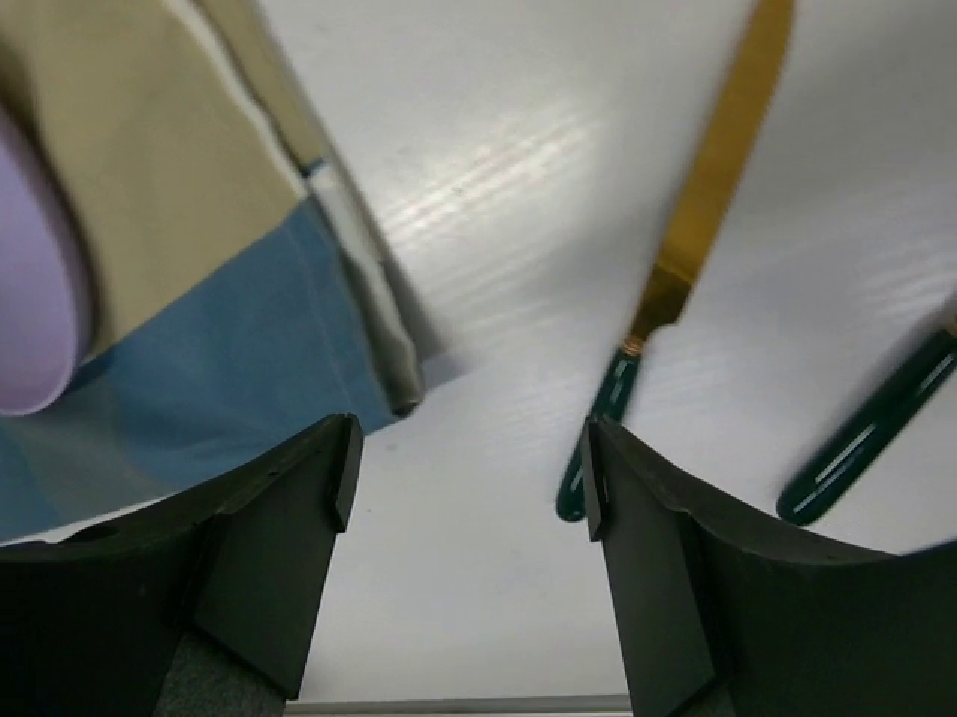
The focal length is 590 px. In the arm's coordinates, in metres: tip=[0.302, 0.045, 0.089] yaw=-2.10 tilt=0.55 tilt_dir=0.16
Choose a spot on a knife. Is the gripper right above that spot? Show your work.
Knife: pixel (722, 153)
Spot straight below the gripper: (553, 321)
Error right in the image: about 0.048 m
Error up in the image: about 0.061 m
Image right, in the arm's axes = (cos(yaw), sin(yaw)) = (cos(-2.10), sin(-2.10)) = (-0.505, -0.863)
Image up, in the arm's axes = (-sin(yaw), cos(yaw)) = (0.863, -0.505)
Move = error right * image right + error up * image up = 0.048 * (-0.505, -0.863) + 0.061 * (0.863, -0.505) = (0.028, -0.072) m
Goal = tip + move = (0.302, 0.045) + (0.028, -0.072) = (0.330, -0.027) m
Distance to move = sqrt(0.028^2 + (-0.072)^2) = 0.077 m
Lined up (within 0.02 m)? 0.077 >= 0.02, so no
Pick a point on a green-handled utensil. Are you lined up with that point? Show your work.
Green-handled utensil: pixel (865, 433)
Spot straight below the gripper: (553, 321)
Error right in the image: about 0.105 m
Error up in the image: about -0.022 m
Image right, in the arm's axes = (cos(yaw), sin(yaw)) = (cos(-2.10), sin(-2.10)) = (-0.505, -0.863)
Image up, in the arm's axes = (-sin(yaw), cos(yaw)) = (0.863, -0.505)
Move = error right * image right + error up * image up = 0.105 * (-0.505, -0.863) + (-0.022) * (0.863, -0.505) = (-0.072, -0.080) m
Goal = tip + move = (0.302, 0.045) + (-0.072, -0.080) = (0.230, -0.035) m
Distance to move = sqrt((-0.072)^2 + (-0.080)^2) = 0.108 m
Lined up (within 0.02 m)? 0.108 >= 0.02, so no
